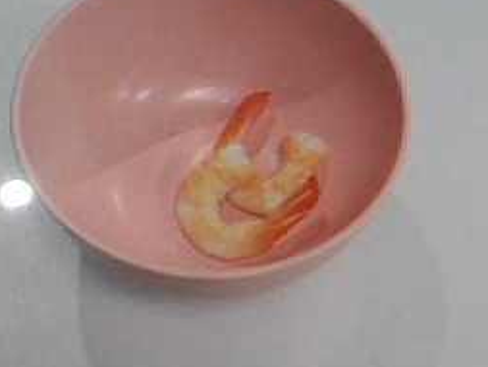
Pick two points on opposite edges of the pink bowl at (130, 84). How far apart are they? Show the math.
Real size ≈ 13.2 cm
Edges: (12, 119), (407, 119)
Size in the image = 407 − 12 = 395 px
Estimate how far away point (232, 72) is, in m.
0.375
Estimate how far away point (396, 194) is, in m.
0.377
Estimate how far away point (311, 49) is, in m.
0.363
